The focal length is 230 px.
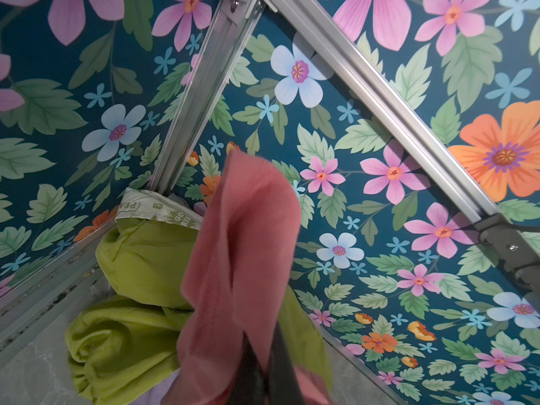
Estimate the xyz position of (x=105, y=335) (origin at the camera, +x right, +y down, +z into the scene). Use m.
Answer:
(-0.207, 0.157, 0.281)

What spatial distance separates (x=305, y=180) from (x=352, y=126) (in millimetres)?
110

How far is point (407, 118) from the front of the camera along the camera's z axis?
0.267m

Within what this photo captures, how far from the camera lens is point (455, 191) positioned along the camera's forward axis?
0.285 m

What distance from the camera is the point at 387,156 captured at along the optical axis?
12.73 inches

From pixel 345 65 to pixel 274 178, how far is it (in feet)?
0.792

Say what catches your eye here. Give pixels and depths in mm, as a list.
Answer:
- aluminium frame post [198,105]: 363 mm

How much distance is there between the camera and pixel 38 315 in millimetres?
293

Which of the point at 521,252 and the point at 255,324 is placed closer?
the point at 255,324

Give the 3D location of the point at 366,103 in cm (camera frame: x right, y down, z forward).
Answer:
(11.6, -11.2, 27.7)

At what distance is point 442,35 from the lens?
0.241 metres

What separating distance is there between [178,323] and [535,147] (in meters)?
0.481

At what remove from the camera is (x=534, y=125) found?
9.89 inches

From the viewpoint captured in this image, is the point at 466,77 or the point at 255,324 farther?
the point at 466,77

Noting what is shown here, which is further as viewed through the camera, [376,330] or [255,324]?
[376,330]

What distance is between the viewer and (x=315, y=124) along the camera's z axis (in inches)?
13.21

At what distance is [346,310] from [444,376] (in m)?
0.265

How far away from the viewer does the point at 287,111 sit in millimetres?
341
